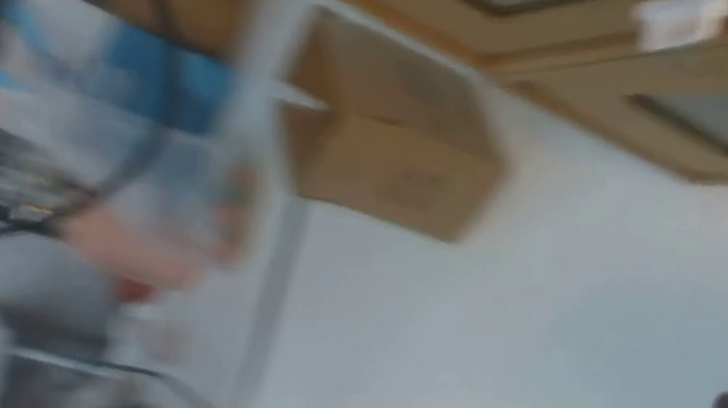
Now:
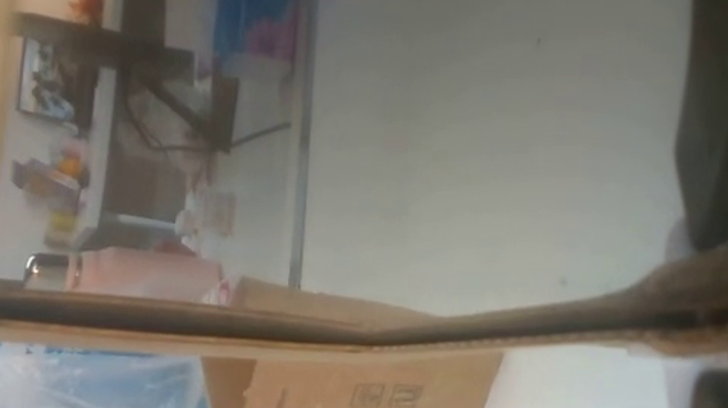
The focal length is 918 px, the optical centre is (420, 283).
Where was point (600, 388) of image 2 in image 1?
[575, 203]
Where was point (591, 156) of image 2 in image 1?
hidden
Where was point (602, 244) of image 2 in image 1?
hidden
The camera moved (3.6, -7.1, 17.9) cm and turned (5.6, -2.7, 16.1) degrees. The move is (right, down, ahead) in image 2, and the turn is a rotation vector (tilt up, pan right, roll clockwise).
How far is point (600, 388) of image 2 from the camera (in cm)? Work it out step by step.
Match in image 1: (575, 203)
Lens distortion: small
Corrected for the turn = (575, 203) rotated by (-5.6, 2.7, -16.1) degrees = (602, 246)
Disparity in y = 246 - 388 = -142 px
Pixels from centre = 246 - 283 = -37 px
Depth = (focal length × move down - pixels from centre × move ahead) / disparity = (918 × (-7.1) - (-37) × 17.9) / (-142) = (-6517.8 - (-662.3)) / (-142) = -5855.5 / (-142) = 41.2 cm
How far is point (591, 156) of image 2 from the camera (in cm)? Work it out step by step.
Match in image 1: hidden, so can't triangulate
Depth ≈ 44.2 cm
